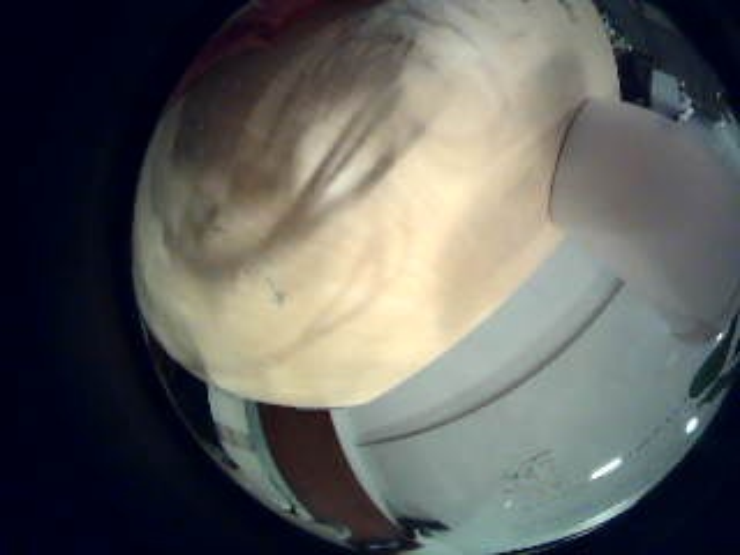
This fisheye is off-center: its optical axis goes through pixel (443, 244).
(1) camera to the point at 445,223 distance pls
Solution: The camera is separated from the point at 445,223 by 0.109m.
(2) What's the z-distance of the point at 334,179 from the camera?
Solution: The point at 334,179 appears at a camera distance of 0.064m.
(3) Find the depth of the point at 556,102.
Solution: The picture puts the point at 556,102 at a depth of 0.090m.
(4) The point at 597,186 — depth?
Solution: From where the picture was taken, the point at 597,186 is about 0.098m away.
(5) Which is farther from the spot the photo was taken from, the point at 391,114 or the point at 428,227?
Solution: Between the point at 428,227 and the point at 391,114, the one that lies farther from the camera is the point at 428,227.
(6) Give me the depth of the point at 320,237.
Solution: From the lens, the point at 320,237 is about 0.075m away.
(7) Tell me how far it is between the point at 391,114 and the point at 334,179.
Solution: The point at 391,114 and the point at 334,179 are 0.037m apart.
